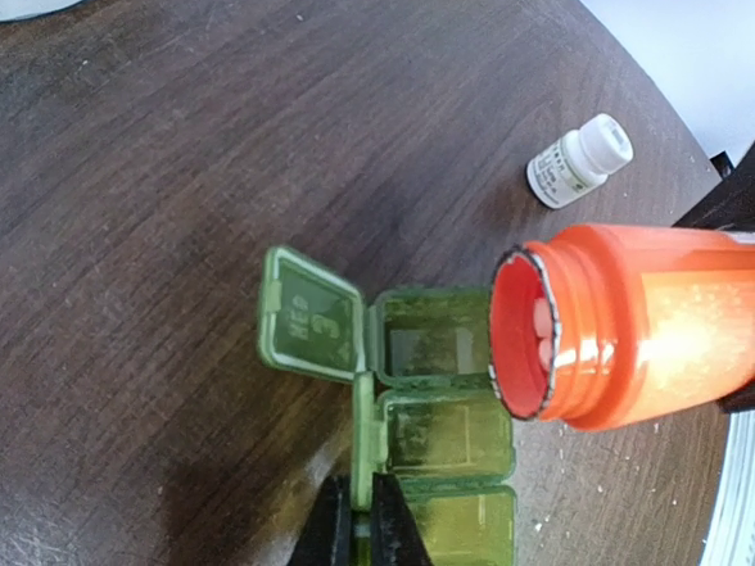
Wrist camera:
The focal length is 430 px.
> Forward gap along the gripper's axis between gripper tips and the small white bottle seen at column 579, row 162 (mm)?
118 millimetres.
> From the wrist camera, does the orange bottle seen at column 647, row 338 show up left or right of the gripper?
Right.
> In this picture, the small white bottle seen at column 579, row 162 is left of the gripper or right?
Right.
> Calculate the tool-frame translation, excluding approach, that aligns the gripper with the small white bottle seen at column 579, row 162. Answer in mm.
100 millimetres to the right, 60 millimetres up.
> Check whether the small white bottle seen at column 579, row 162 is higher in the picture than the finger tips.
Yes.
